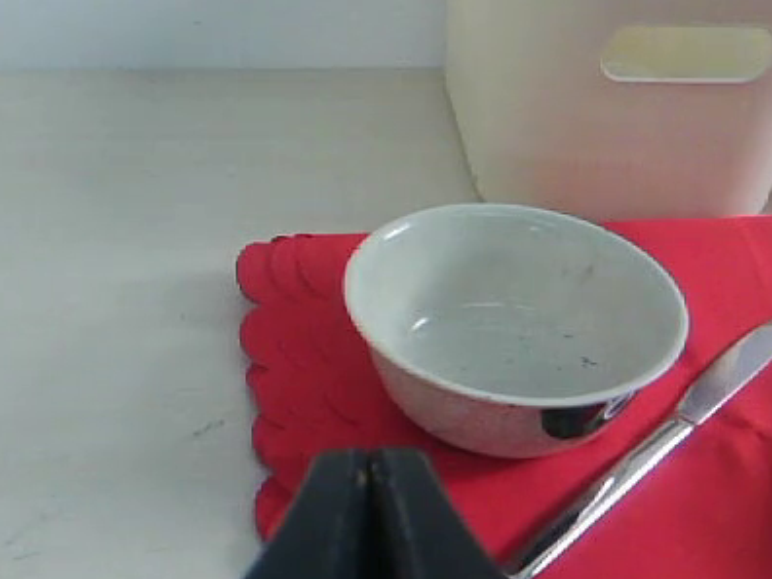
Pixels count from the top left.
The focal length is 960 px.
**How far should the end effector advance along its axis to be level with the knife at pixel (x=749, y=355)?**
Around 25.8 centimetres

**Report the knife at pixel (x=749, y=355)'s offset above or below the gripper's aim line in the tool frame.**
10.2 centimetres down

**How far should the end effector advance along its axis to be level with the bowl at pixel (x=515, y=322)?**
Around 26.9 centimetres

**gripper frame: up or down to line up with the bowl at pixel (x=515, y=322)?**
Down

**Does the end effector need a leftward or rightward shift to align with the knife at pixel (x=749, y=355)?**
Right

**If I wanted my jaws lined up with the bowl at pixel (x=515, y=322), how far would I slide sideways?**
6.4 centimetres right

